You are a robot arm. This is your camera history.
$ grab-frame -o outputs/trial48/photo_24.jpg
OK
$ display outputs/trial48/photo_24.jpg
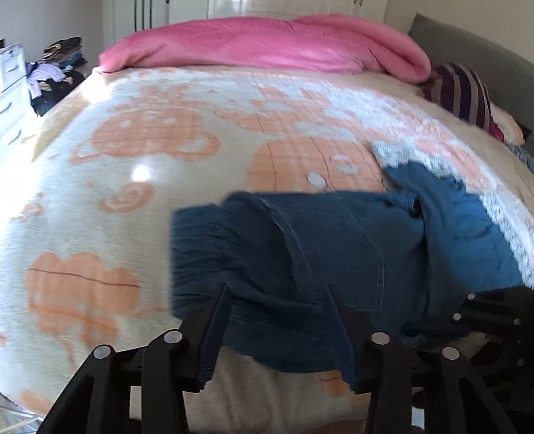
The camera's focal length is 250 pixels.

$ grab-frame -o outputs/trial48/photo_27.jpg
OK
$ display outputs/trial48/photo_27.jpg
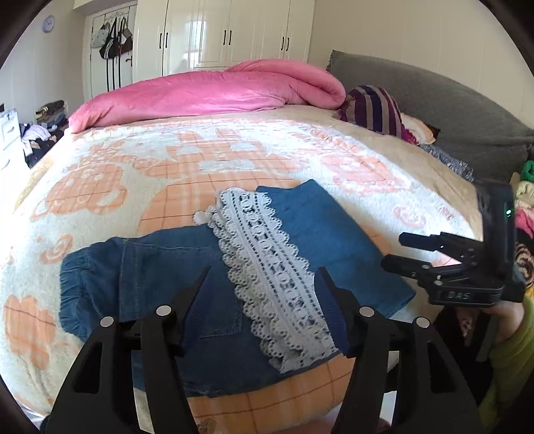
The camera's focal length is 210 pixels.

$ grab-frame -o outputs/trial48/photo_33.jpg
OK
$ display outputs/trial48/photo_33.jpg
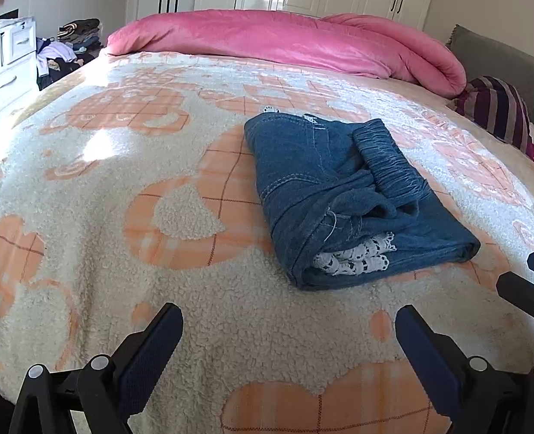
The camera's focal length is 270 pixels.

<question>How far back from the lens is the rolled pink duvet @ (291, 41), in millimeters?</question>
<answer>717mm</answer>
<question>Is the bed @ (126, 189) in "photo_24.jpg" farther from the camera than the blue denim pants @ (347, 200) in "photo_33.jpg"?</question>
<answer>Yes</answer>
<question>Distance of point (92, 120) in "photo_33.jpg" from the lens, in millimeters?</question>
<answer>299mm</answer>
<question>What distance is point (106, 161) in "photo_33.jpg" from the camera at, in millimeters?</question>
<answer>234mm</answer>
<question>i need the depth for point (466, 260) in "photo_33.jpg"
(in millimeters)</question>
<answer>189mm</answer>
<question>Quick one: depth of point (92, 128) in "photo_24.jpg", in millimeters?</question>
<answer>363mm</answer>
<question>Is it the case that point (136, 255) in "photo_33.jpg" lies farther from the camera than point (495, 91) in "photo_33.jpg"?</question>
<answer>No</answer>
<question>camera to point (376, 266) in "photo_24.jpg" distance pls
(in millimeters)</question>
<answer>214mm</answer>
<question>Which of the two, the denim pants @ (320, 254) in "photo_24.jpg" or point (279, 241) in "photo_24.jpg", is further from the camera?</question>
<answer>The denim pants @ (320, 254) in "photo_24.jpg"</answer>
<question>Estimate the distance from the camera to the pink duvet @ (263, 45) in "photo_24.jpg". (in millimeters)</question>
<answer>710mm</answer>
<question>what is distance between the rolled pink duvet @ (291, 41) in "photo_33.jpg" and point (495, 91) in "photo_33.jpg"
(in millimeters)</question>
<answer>932mm</answer>
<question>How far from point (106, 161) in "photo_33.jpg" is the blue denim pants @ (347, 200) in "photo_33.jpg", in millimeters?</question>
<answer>236mm</answer>
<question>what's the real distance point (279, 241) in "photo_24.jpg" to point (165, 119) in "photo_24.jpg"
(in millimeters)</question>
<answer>343mm</answer>
